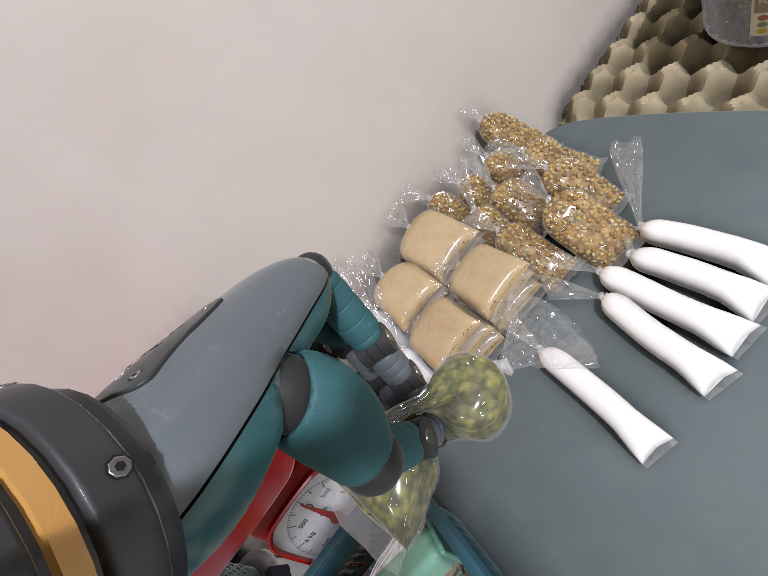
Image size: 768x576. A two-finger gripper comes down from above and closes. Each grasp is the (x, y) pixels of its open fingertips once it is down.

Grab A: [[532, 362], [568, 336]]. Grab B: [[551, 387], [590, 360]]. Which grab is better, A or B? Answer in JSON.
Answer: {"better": "B", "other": "off_balance"}

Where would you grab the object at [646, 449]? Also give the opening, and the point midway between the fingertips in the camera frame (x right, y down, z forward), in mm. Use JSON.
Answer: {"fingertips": [[578, 413], [618, 379]], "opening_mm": 49, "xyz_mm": [205, 104, 345]}

